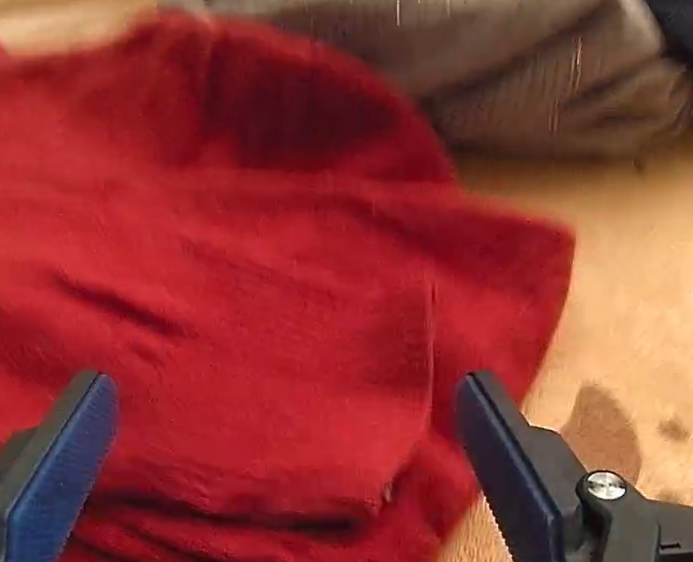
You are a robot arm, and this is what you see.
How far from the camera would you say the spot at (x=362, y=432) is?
13.1 cm
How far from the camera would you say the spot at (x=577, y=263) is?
20.3 cm
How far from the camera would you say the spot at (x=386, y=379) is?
14.3 cm
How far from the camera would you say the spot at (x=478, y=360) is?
15.2 cm
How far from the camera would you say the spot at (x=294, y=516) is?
11.8 cm
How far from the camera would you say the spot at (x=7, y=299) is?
15.0 cm
